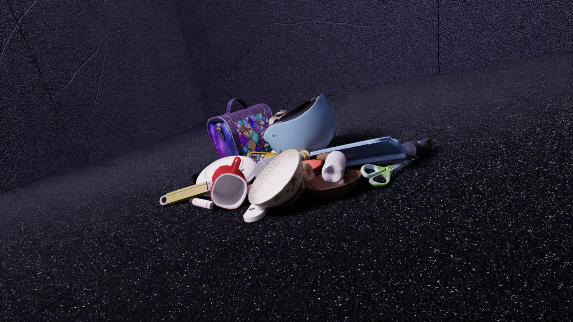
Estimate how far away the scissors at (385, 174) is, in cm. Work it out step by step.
Opposite edges: (360, 168), (411, 163)
Physical size parallel to the image plane: about 10.9 cm
Size in the image = sqrt((411 - 360)^2 + (168 - 163)^2) = 51 px
Focal length: about 410 px
Depth = focal length * physical size / size in the image = 410 * 10.9 / 51 = 87.6 cm
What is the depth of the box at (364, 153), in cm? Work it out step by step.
Opposite edges: (311, 156), (402, 145)
Physical size parallel to the image plane: about 21.3 cm
Size in the image = sqrt((402 - 311)^2 + (156 - 145)^2) = 92 px
Depth = focal length * physical size / size in the image = 410 * 21.3 / 92 = 94.9 cm
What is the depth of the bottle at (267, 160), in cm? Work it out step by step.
Opposite edges: (254, 170), (308, 151)
Physical size parallel to the image plane: about 15.4 cm
Size in the image = sqrt((308 - 254)^2 + (170 - 151)^2) = 57 px
Depth = focal length * physical size / size in the image = 410 * 15.4 / 57 = 110.8 cm
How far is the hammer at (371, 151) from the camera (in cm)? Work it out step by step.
Opposite edges: (312, 157), (431, 144)
Physical size parallel to the image plane: about 30.9 cm
Size in the image = sqrt((431 - 312)^2 + (157 - 144)^2) = 120 px
Depth = focal length * physical size / size in the image = 410 * 30.9 / 120 = 105.6 cm
